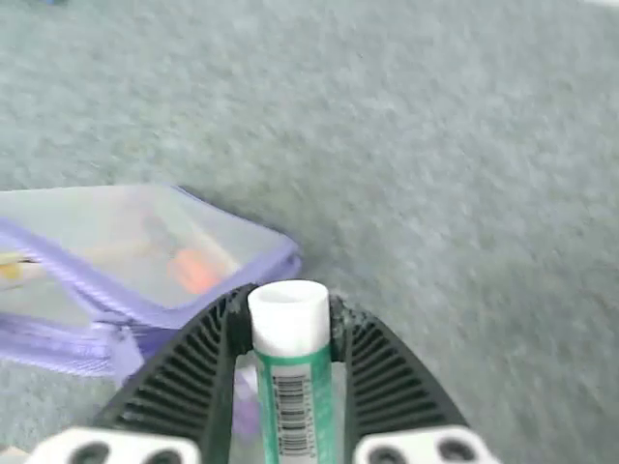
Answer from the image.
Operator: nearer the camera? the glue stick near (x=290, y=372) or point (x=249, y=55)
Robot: the glue stick near (x=290, y=372)
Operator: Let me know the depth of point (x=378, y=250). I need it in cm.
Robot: 33.0 centimeters
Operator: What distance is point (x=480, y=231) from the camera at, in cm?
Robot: 32.7 centimeters
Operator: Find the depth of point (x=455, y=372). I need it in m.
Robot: 0.292 meters
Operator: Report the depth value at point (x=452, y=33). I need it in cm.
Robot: 40.0 centimeters
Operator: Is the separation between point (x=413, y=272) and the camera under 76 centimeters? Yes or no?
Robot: yes
